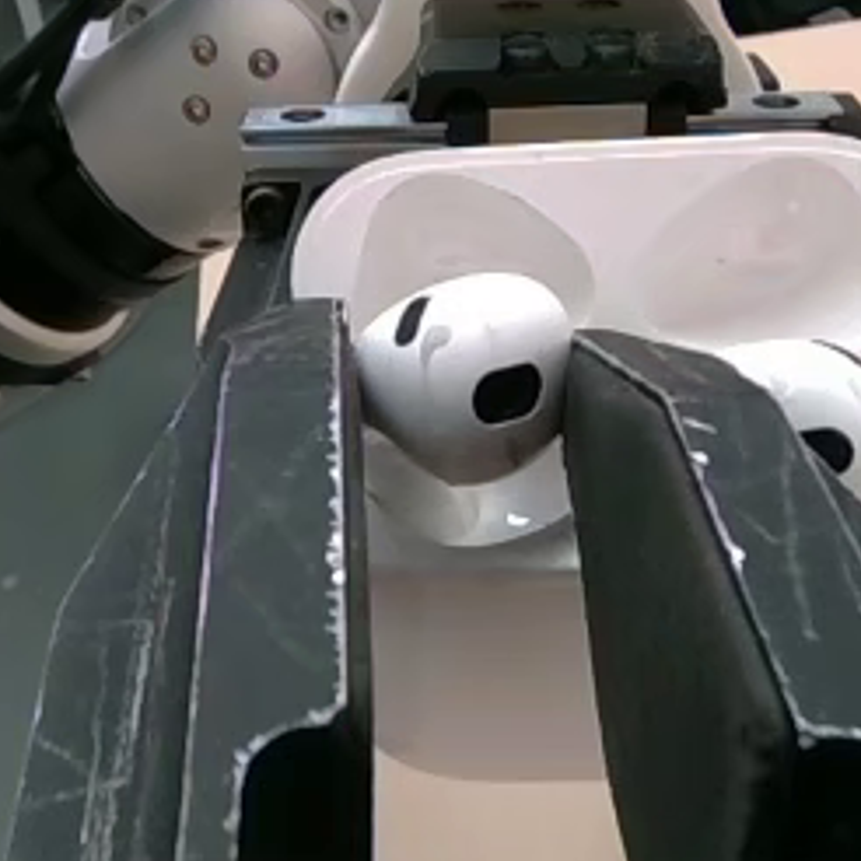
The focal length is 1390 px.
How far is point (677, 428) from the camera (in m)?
0.077
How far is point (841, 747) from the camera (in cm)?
6.0
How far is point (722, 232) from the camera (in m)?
0.123
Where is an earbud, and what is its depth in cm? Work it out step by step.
Position in the image: (463, 379)
Opposite edges: (454, 280), (486, 481)
Size in the image = √((486 - 454)² + (481 - 280)²) = 204 px
True size ≈ 1.5 cm
Depth = focal length × true size / size in the image = 1390 × 1.5 / 204 = 10.2 cm
